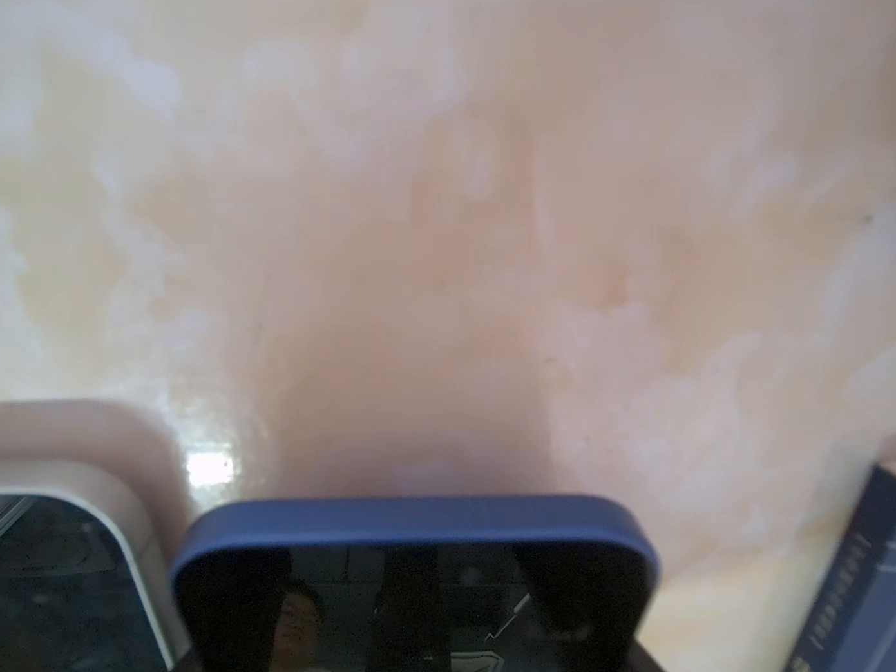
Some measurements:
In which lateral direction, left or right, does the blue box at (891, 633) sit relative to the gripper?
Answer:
right
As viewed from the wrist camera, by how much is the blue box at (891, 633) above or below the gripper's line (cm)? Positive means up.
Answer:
-0.4
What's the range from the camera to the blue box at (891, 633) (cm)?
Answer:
9.8
